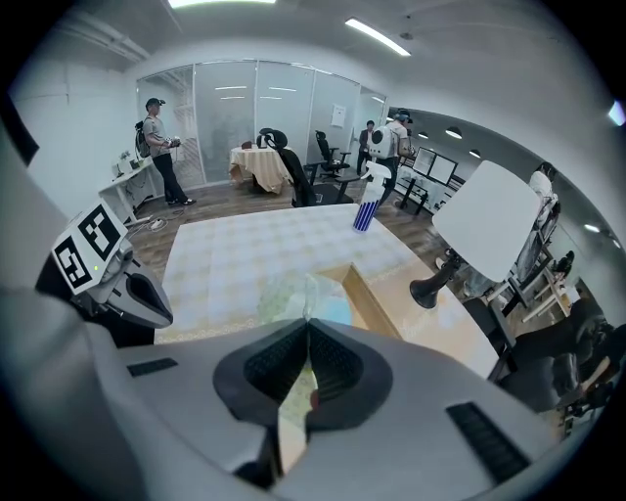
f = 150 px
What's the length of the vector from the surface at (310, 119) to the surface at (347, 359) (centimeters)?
370.2 centimeters
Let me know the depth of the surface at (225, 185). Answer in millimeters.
2637 millimeters
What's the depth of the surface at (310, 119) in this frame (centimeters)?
253.8 centimeters
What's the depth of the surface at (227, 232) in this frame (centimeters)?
45.4 centimeters
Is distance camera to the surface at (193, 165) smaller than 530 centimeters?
yes
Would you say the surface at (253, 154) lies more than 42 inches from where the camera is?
yes
